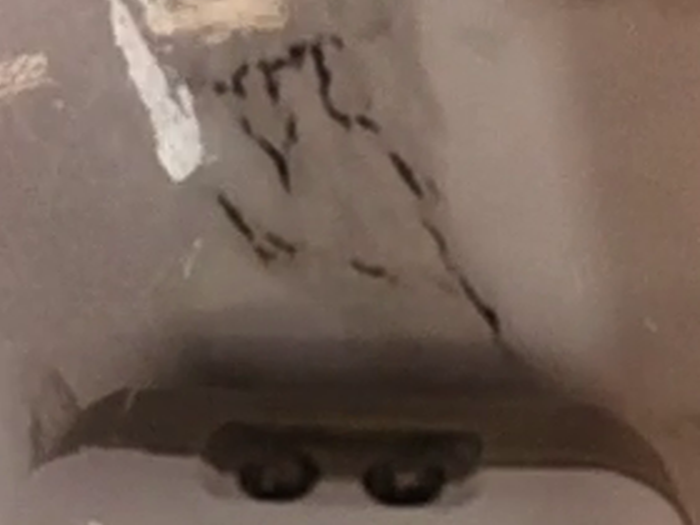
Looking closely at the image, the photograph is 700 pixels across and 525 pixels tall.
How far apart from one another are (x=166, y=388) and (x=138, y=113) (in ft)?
0.075

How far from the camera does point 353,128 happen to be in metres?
0.061

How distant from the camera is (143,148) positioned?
6.3cm

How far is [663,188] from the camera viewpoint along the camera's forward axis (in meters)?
0.061

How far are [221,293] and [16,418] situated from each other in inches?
0.96

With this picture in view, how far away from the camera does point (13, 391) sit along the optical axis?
0.239ft

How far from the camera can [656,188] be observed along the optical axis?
0.201 feet

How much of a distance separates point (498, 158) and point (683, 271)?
0.017 m

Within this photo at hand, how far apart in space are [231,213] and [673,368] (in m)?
0.038

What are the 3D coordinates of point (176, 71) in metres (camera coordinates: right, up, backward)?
(-0.012, 0.014, -0.060)

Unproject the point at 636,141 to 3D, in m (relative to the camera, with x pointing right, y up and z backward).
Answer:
(0.021, 0.009, -0.060)

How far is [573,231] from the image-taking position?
2.49 inches

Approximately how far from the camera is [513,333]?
67 mm

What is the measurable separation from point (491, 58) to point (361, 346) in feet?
0.081

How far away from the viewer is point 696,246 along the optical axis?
0.063 metres

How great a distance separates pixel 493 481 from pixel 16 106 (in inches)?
1.74

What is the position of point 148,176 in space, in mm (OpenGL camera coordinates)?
(-15, 7, -64)

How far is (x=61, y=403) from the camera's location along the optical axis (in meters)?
0.073
